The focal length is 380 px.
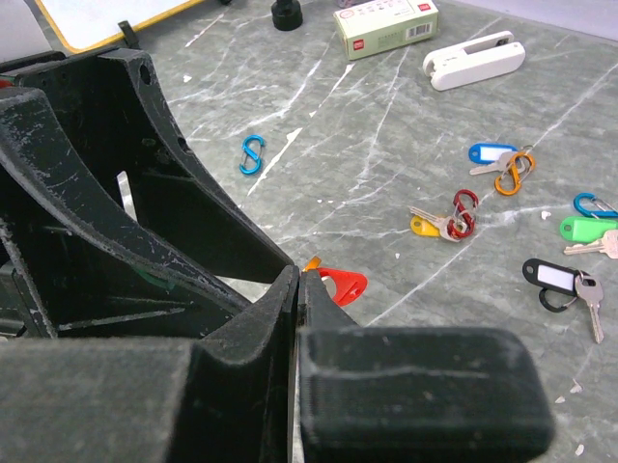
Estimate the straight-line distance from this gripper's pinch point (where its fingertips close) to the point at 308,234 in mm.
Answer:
212

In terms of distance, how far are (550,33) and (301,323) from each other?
52.7 cm

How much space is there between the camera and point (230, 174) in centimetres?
40.5

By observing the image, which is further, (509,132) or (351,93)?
(351,93)

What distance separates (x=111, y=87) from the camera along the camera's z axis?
0.141m

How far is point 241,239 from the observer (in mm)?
175

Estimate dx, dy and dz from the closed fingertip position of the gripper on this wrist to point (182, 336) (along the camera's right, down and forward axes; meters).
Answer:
(-0.052, 0.027, 0.006)

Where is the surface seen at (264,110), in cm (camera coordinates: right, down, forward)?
(-6.1, -13.8, 44.3)

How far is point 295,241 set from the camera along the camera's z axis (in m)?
0.359

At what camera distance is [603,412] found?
0.883 ft

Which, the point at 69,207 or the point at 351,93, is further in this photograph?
the point at 351,93

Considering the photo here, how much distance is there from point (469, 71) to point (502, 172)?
12.6cm

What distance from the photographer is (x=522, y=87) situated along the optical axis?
1.369ft

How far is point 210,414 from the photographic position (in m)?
0.040

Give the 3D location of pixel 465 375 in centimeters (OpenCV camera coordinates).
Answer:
(1.2, 1.2, 3.1)

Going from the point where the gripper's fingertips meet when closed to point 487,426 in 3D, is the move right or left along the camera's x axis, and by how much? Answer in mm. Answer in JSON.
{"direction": "right", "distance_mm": 16}

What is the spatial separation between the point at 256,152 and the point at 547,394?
13.46 inches

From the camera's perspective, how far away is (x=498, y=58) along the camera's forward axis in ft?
1.331

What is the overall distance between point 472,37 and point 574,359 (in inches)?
14.92

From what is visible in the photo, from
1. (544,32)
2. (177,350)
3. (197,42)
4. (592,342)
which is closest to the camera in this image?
(177,350)

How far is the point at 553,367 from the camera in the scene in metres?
0.286

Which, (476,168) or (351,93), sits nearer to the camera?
(476,168)

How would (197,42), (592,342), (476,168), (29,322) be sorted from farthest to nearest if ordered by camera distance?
1. (197,42)
2. (476,168)
3. (592,342)
4. (29,322)

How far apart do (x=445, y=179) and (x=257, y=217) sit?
18.9 cm

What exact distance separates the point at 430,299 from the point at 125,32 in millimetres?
498

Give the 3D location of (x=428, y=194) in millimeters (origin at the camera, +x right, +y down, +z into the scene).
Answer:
(108, -33, 368)

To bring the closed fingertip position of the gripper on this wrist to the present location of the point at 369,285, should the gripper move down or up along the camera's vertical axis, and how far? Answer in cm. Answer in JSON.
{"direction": "down", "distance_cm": 3.2}
